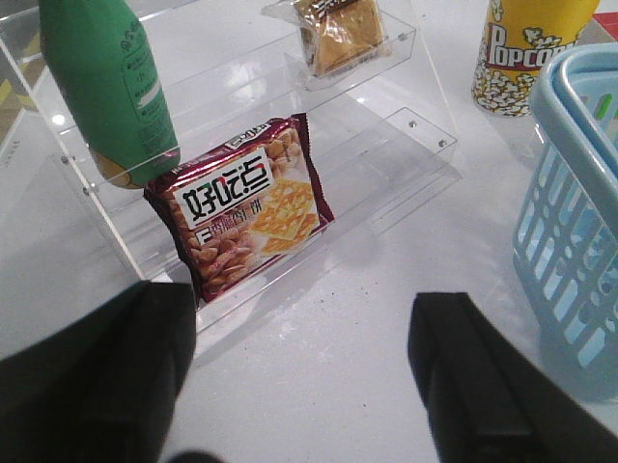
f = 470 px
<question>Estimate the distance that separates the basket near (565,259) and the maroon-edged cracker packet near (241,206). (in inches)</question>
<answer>9.8 inches</answer>
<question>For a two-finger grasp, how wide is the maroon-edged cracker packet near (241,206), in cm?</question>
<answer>13.6 centimetres</answer>
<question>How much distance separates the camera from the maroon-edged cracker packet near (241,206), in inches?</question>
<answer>15.0 inches</answer>
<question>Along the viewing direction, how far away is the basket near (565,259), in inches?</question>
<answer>13.8 inches</answer>
